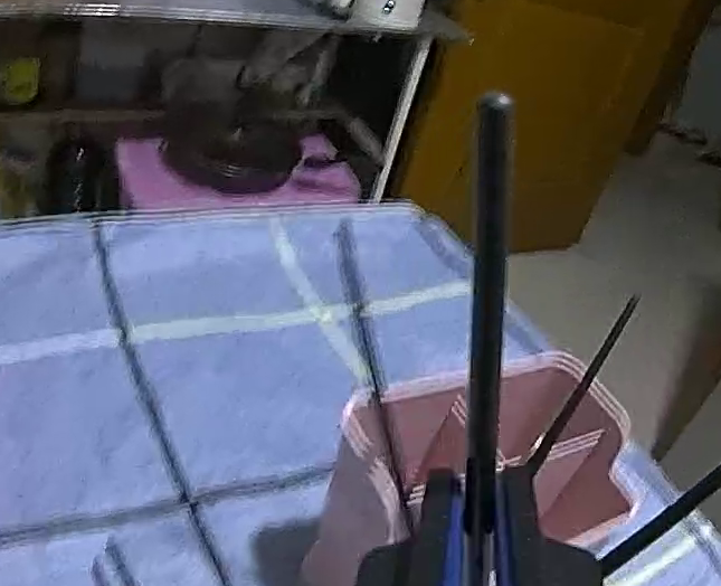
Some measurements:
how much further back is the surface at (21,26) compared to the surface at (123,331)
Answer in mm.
767 mm.

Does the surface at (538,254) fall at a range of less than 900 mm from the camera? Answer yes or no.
No.

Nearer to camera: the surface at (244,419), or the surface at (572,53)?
The surface at (244,419).

